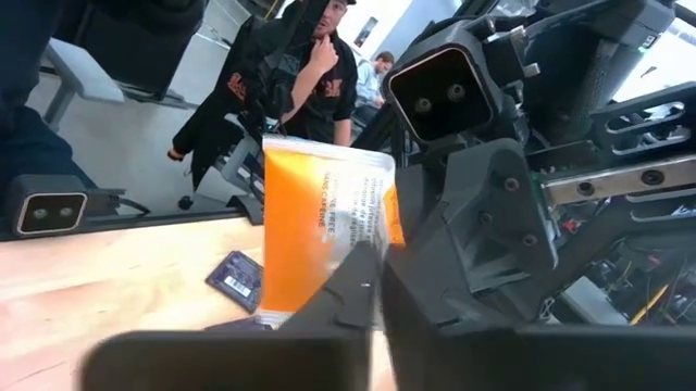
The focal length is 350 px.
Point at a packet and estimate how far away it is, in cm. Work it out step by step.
Position in the image: (332, 202)
Opposite edges: (264, 230), (401, 234)
Size in the image = sqrt((401 - 264)^2 + (234 - 230)^2) = 137 px
True size: about 4.4 cm
Distance from the camera = focal length * true size / size in the image = 350 * 4.4 / 137 = 11.2 cm
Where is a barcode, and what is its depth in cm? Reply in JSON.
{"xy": [231, 281], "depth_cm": 40.5}
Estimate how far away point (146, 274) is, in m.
0.348
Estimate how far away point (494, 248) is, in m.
0.148
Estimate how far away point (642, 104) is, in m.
0.119
